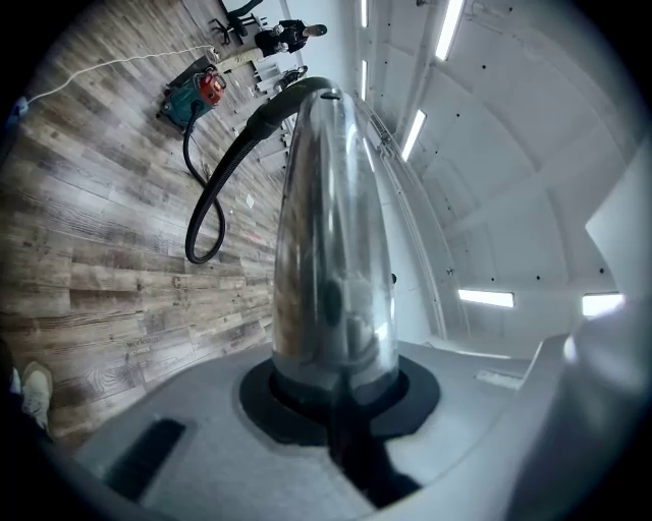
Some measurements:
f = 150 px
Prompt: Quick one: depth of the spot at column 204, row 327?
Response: 72 cm, roughly.

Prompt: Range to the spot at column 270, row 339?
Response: Estimated at 135 cm.

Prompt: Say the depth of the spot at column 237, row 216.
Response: 138 cm or so.

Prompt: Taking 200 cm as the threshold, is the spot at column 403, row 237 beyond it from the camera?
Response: Yes.

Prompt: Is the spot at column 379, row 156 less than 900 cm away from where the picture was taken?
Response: Yes.

